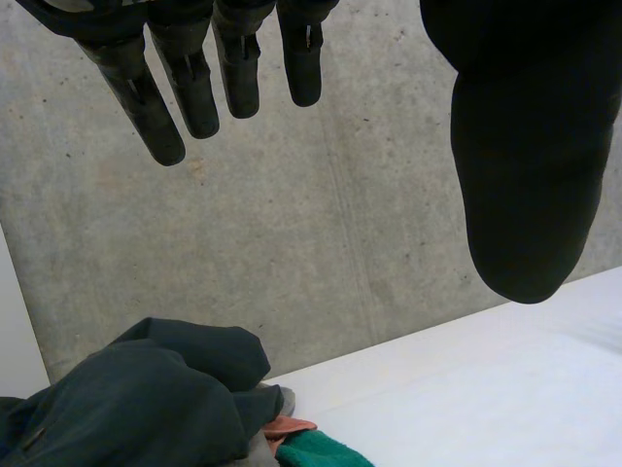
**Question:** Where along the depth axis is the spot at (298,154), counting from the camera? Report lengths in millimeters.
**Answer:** Somewhere near 701 mm.

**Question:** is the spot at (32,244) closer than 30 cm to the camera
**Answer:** no

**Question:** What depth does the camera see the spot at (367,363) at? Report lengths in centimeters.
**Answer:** Roughly 67.2 cm.

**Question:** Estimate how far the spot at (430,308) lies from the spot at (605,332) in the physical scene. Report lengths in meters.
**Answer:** Approximately 0.284 m.

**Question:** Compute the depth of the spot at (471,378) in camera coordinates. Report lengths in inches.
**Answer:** Roughly 20.9 in from the viewpoint.

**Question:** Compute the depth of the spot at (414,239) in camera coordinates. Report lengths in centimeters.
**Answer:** Estimated at 75.2 cm.

